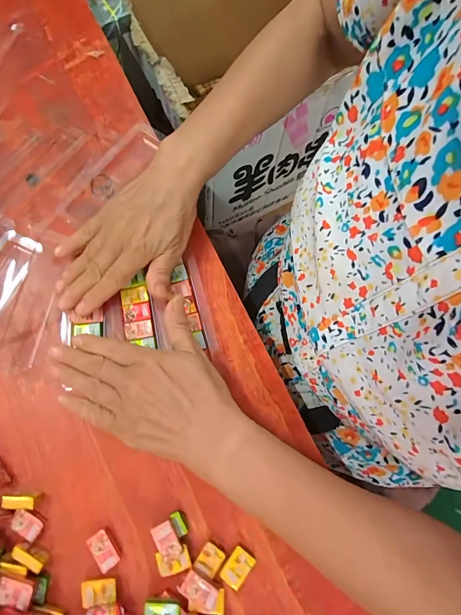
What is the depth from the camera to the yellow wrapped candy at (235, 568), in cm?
25.5
